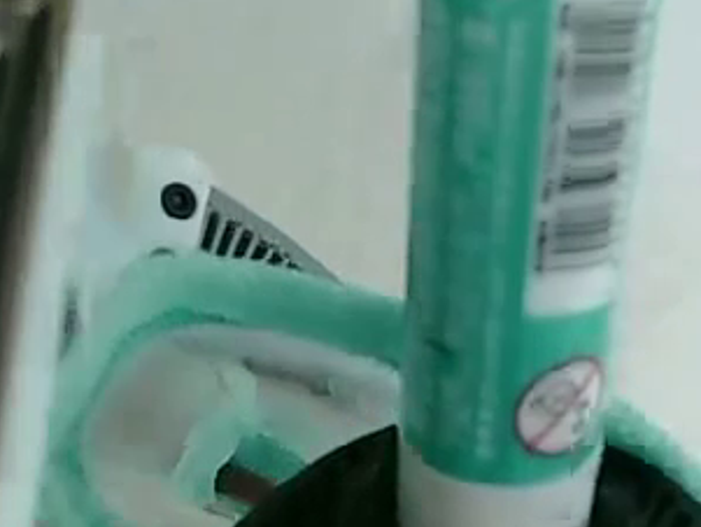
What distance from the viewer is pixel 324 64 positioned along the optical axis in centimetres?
29.6

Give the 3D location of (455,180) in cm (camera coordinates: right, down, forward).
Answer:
(1.0, -0.8, 9.8)

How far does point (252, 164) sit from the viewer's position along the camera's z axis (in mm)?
293

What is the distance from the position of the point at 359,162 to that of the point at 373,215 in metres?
0.01

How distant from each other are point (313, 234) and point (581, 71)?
0.20 metres

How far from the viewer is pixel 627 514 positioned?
0.11 metres

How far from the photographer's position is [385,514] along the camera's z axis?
0.12 meters

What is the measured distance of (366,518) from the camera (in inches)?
4.56

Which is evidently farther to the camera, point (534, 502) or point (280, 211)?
point (280, 211)

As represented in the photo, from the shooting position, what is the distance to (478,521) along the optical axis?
0.11 metres

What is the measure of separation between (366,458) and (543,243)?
0.126 ft

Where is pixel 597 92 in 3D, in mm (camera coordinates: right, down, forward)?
(22, -15, 92)

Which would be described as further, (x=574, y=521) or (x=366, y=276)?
(x=366, y=276)

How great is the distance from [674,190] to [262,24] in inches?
4.82

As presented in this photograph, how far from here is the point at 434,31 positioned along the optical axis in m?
0.10

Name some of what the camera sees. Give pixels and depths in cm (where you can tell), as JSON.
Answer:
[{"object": "green-and-white glue stick", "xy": [511, 215], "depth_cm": 9.7}, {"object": "green mesh pouch", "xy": [206, 327]}]

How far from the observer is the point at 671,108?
0.29 metres
